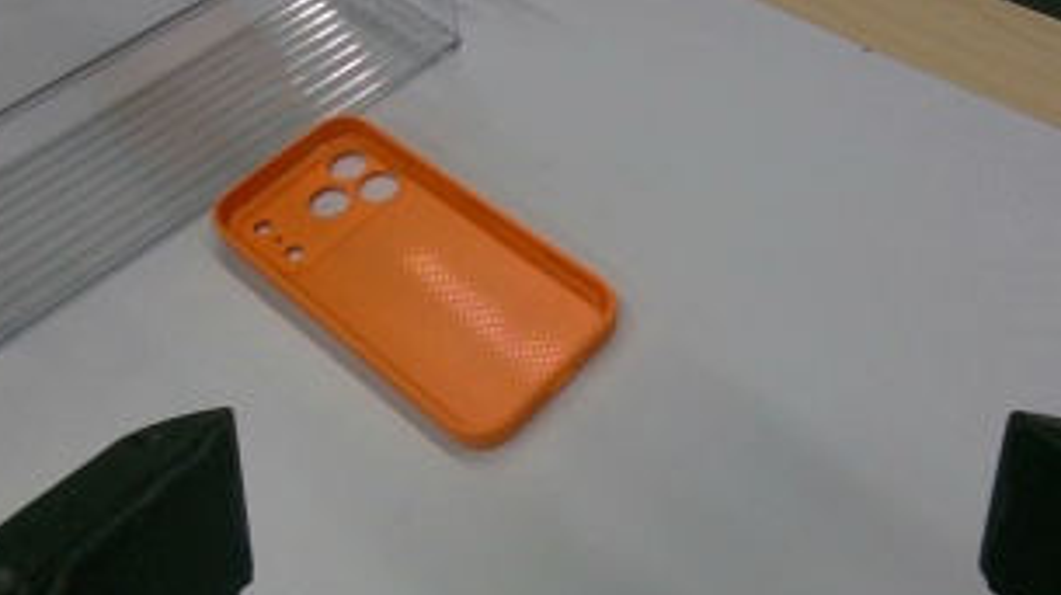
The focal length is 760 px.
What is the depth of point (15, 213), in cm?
31.3
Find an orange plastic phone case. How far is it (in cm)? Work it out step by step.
Position in the image: (467, 307)
Edge pixels: (350, 344), (476, 196)
Span in pixels = √((476 − 350)² + (344 − 196)²) = 194 px
Physical span ≈ 7.3 cm
Distance = focal length × physical span ÷ span in pixels = 760 × 7.3 ÷ 194 = 28.6 cm
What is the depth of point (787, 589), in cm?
21.3
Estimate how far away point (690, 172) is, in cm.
29.5
